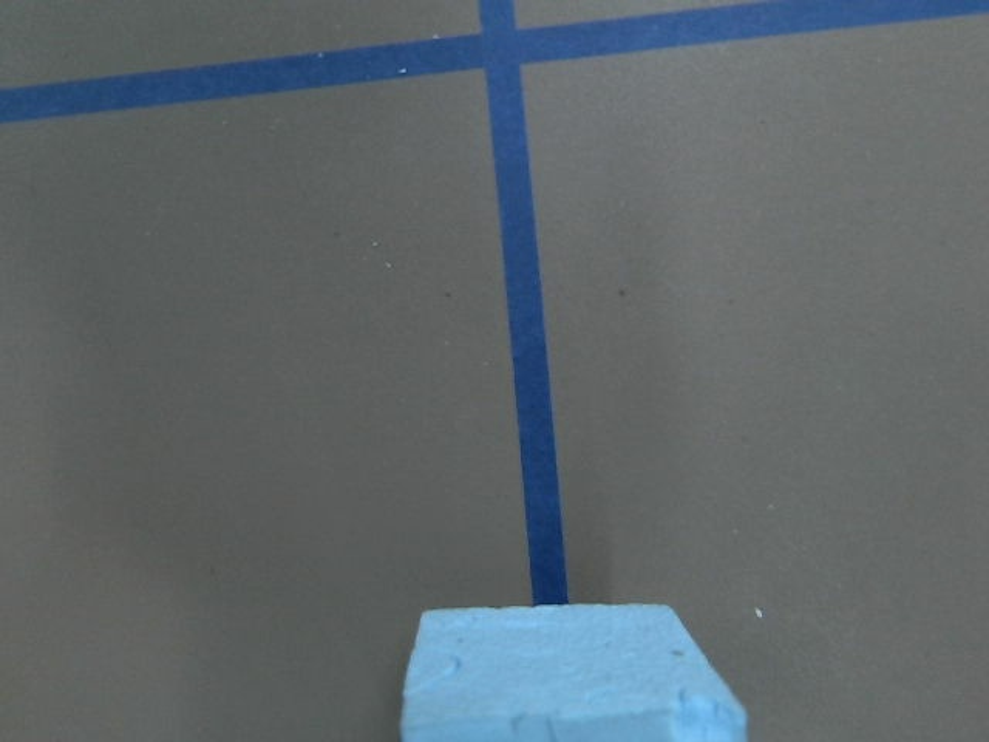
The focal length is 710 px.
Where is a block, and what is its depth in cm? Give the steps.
Location: (544, 673)
Endpoints: (407, 673), (716, 673)
Apparent size = 716 - 407 = 309 px
Physical size ≈ 5.6 cm
Distance from the camera = focal length * physical size / apparent size = 710 * 5.6 / 309 = 12.9 cm
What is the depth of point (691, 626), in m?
0.200
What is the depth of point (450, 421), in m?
0.204
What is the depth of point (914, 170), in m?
0.199
